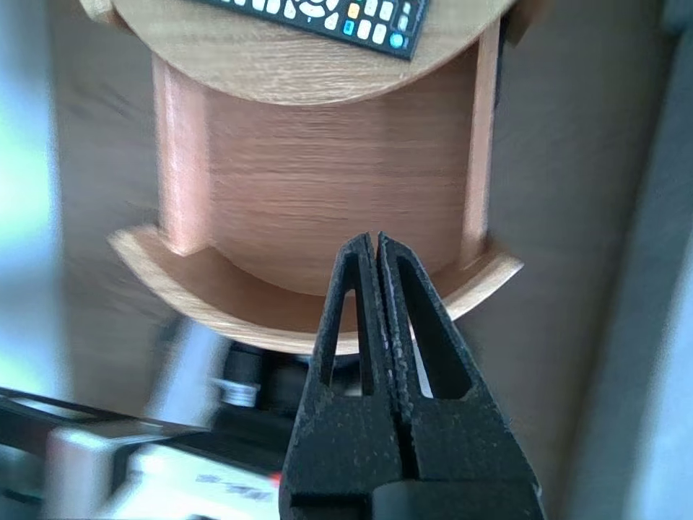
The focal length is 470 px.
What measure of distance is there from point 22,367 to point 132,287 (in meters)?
0.335

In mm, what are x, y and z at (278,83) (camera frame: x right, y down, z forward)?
(-50, -129, 337)

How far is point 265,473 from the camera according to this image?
0.448 metres

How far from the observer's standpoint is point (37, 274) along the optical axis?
41.24 inches

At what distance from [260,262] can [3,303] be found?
83.7cm

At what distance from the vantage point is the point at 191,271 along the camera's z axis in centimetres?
41.6

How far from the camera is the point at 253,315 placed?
1.296 feet

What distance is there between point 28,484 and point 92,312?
69.2 cm

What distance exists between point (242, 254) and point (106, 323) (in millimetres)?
790

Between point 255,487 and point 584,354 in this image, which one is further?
point 584,354

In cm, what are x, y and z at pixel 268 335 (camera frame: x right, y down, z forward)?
(-6.3, 6.2, 37.4)

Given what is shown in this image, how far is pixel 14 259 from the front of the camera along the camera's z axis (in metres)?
0.982

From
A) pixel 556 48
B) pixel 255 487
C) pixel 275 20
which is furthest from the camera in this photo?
pixel 556 48

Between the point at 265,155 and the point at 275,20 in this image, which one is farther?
the point at 265,155

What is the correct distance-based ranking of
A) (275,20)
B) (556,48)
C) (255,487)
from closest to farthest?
(275,20)
(255,487)
(556,48)

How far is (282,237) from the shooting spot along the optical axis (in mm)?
471

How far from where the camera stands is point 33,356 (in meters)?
1.078

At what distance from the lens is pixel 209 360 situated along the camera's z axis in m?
0.815

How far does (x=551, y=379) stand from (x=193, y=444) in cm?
79.3

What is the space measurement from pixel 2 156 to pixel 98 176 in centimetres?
18.1

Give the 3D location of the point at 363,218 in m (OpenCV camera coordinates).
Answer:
(0.016, -0.040, 0.449)

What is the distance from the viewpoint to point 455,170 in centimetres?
41.9

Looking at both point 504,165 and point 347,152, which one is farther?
point 504,165
